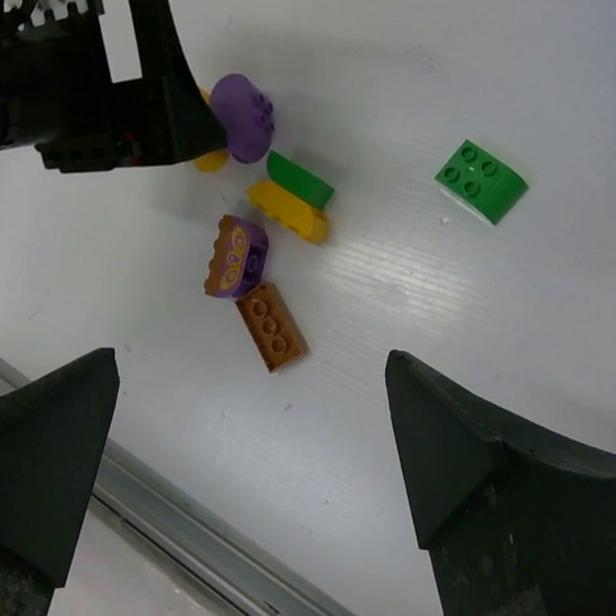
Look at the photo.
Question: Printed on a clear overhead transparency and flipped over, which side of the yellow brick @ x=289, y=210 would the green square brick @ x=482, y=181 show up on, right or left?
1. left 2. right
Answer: 1

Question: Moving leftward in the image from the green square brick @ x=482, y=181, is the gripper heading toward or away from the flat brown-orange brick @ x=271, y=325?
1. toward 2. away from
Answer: 1

